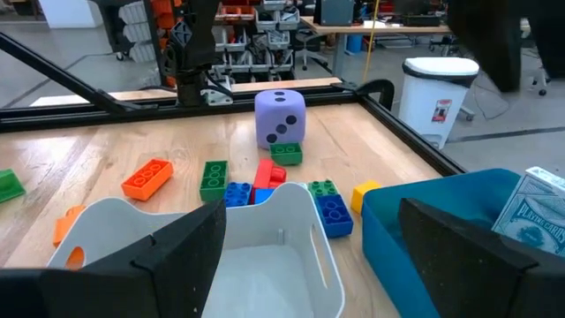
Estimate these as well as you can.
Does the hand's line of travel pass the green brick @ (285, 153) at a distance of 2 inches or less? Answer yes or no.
No
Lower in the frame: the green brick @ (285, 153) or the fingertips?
The fingertips are lower in the frame.
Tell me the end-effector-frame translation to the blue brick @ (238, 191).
In the end effector's own frame, reaching the blue brick @ (238, 191) takes a move of 2.6 inches to the left, 4.0 inches down and 8.6 inches forward.
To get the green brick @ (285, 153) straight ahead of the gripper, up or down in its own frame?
For pointing at the green brick @ (285, 153), the required vertical shift in gripper coordinates is down.
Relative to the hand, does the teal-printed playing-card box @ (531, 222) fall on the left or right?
Confirmed: right.
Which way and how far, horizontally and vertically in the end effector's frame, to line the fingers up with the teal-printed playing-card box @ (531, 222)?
You'd move 8.8 inches to the right and 3.7 inches down.
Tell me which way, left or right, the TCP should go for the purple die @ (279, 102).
Should be left.
